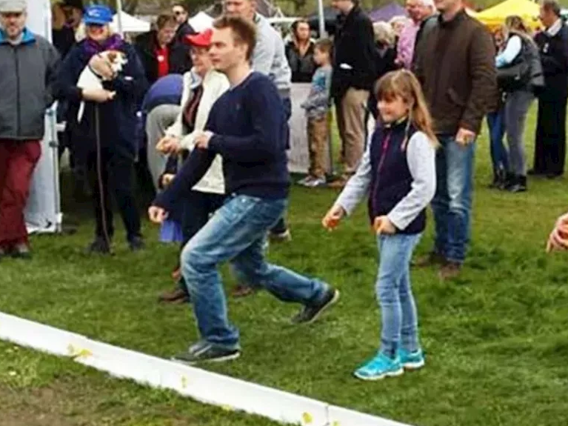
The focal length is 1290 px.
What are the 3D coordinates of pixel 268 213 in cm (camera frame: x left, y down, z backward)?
(8, 0, -645)

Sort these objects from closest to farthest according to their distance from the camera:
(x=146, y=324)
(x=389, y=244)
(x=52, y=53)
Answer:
(x=389, y=244) → (x=146, y=324) → (x=52, y=53)

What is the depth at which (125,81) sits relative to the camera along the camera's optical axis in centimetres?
949

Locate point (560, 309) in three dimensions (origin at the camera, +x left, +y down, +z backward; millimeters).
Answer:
(-1638, 569, -7608)

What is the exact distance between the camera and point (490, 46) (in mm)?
8378

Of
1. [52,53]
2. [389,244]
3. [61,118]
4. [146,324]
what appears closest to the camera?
[389,244]

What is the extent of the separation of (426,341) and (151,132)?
3.98 m

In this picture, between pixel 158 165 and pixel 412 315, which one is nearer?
pixel 412 315

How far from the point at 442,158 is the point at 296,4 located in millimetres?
26459

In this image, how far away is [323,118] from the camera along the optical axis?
1307 centimetres

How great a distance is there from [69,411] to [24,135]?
13.3 ft

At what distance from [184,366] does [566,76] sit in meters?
8.43

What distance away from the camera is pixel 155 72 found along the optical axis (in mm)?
12681

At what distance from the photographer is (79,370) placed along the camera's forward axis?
6526 millimetres

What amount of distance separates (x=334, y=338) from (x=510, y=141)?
20.6 ft

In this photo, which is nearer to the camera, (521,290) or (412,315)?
(412,315)

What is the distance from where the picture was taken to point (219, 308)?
21.5 feet

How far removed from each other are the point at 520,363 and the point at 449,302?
4.36 ft

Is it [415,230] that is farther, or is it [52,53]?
[52,53]

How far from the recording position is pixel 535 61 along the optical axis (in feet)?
42.9

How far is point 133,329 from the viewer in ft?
24.5

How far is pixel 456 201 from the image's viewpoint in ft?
27.9

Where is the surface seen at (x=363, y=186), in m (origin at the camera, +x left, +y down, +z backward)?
(-0.39, -0.13, -6.35)
